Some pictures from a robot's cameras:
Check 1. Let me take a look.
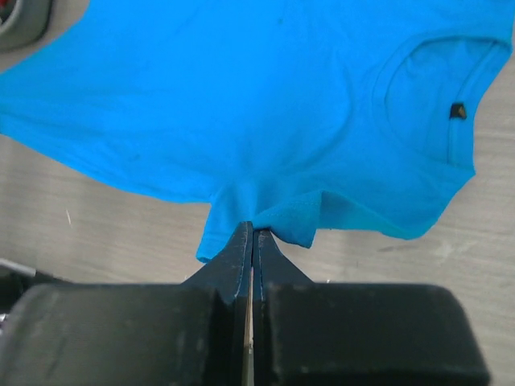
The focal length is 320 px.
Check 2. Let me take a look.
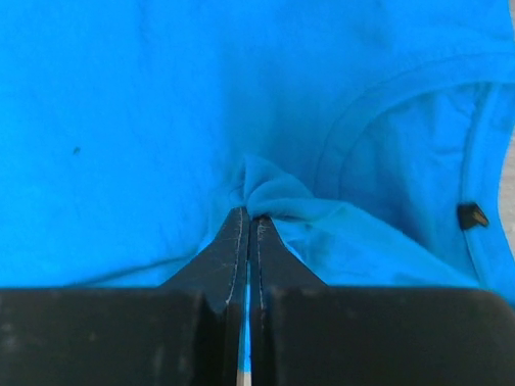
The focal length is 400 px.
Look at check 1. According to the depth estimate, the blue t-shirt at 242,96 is 425 millimeters from the camera.
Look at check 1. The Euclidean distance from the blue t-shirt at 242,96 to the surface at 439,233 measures 291 millimeters.
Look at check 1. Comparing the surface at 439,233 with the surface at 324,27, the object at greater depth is the surface at 324,27.
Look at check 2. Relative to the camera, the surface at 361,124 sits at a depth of 222 millimeters.
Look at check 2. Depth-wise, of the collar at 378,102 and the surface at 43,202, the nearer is the collar at 378,102.
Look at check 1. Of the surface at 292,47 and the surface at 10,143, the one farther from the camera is the surface at 10,143.
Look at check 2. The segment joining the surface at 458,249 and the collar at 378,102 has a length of 104 millimeters.
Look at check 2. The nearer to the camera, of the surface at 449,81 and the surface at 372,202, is the surface at 449,81.
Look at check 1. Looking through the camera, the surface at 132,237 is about 470 millimeters away.
